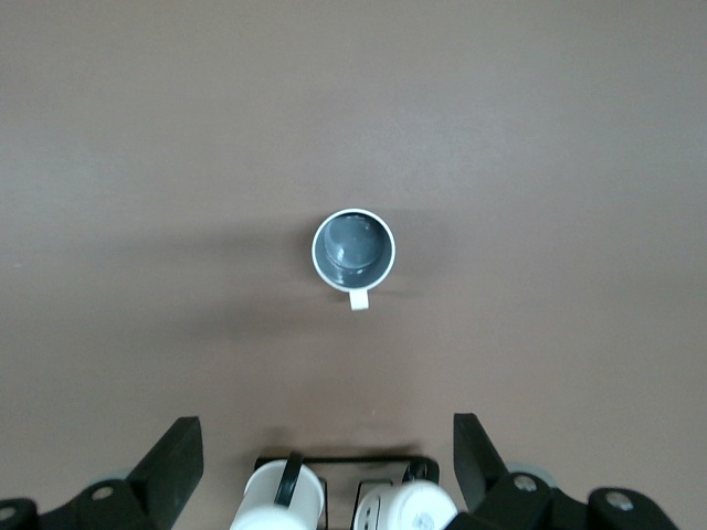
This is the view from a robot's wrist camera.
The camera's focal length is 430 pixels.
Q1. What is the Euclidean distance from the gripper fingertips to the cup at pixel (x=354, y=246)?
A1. 36 centimeters

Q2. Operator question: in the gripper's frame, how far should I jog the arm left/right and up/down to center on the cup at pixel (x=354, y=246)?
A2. right 1 centimeter / up 4 centimeters

